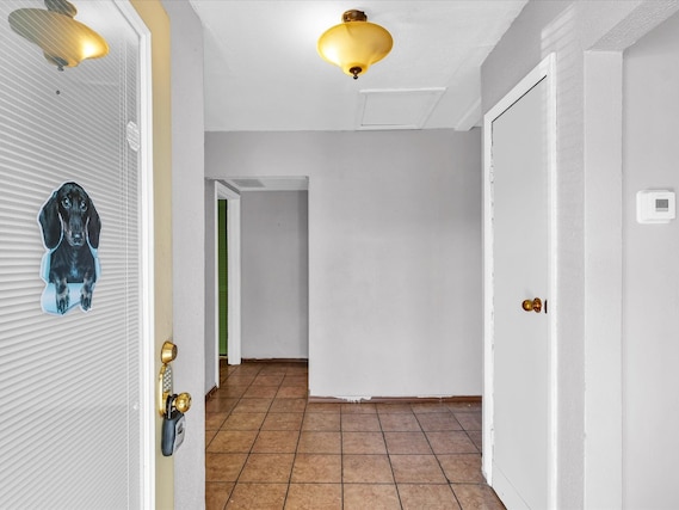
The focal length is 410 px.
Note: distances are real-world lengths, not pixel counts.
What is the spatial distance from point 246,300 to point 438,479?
327 centimetres

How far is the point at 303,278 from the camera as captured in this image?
5.02m

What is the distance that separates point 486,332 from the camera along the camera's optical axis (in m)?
2.33

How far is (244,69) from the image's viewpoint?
243 centimetres

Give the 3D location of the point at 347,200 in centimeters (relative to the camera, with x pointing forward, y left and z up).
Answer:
(357, -7, 48)

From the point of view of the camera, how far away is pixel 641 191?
1.42 m

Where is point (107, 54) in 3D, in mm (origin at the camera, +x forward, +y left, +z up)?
(809, 459, 397)

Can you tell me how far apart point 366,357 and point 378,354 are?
0.35 ft

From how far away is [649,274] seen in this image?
1423mm

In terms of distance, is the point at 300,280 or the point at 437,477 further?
the point at 300,280

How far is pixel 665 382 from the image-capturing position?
4.74 feet

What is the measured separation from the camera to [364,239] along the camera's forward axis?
3.58 meters

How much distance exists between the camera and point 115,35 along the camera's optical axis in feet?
2.75

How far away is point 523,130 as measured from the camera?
6.16ft

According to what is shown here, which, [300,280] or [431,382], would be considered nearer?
[431,382]

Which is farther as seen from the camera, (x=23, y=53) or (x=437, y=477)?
(x=437, y=477)

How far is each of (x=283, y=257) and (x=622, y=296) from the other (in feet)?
13.0

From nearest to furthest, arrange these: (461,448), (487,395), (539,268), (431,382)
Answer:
(539,268) → (487,395) → (461,448) → (431,382)

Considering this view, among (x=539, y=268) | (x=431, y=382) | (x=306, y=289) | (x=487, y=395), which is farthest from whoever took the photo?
(x=306, y=289)

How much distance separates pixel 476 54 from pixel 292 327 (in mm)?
3636

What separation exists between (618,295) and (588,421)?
1.41 feet

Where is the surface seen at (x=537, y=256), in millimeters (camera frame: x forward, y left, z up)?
(1748, -836, -5)

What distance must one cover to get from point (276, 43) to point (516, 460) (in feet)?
7.86
